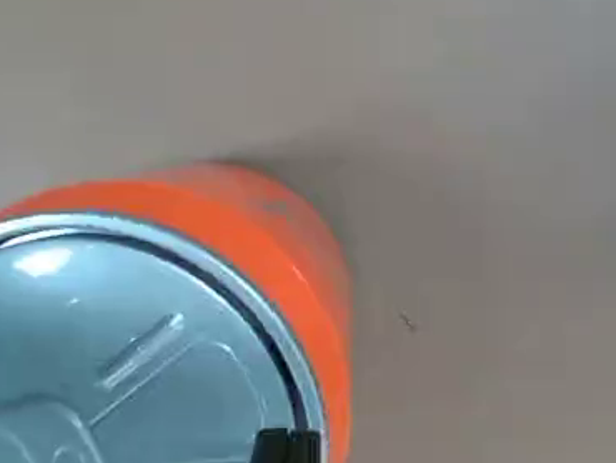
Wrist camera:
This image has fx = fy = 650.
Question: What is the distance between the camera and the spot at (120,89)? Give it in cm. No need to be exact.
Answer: 41

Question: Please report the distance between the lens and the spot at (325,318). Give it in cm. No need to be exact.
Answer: 23

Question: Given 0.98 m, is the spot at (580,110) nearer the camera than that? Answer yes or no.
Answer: Yes.

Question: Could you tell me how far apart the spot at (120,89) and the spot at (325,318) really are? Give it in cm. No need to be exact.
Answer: 25

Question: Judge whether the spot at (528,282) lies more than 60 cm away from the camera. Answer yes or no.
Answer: No.

